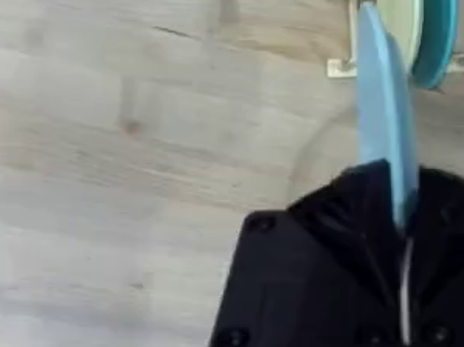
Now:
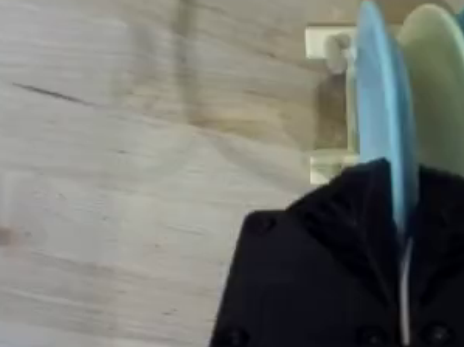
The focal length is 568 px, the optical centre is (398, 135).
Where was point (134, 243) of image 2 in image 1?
[215, 132]
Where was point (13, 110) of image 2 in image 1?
[148, 42]
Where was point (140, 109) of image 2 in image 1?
[223, 40]
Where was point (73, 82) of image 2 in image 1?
[185, 24]
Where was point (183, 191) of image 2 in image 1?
[248, 94]
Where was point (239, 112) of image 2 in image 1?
[284, 40]
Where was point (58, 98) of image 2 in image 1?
[175, 34]
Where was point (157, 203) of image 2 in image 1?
[231, 103]
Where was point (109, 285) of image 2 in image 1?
[198, 163]
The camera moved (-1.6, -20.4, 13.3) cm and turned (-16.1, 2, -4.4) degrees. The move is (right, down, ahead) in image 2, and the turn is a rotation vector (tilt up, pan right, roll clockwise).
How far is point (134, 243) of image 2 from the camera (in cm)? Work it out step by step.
Same point in image 1: (215, 132)
Lens distortion: small
With the camera's turn undone = (215, 132) rotated by (16.1, -2, 4.4) degrees = (191, -49)
Parallax in y = -49 - 243 = -292 px
Pixels from centre = -49 - 135 = -184 px
Depth = (focal length * move down - pixels from centre * move ahead) / parallax = (568 * (-20.4) - (-184) * 13.3) / (-292) = (-11587.2 - (-2447.2)) / (-292) = -9140 / (-292) = 31.3 cm
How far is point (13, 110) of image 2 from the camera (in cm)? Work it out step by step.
Same point in image 1: (148, 42)
Lens distortion: small
With the camera's turn undone = (148, 42) rotated by (16.1, -2, 4.4) degrees = (113, -161)
Parallax in y = -161 - 110 = -271 px
Pixels from centre = -161 - 135 = -296 px
Depth = (focal length * move down - pixels from centre * move ahead) / parallax = (568 * (-20.4) - (-296) * 13.3) / (-271) = (-11587.2 - (-3936.8)) / (-271) = -7650.4 / (-271) = 28.2 cm
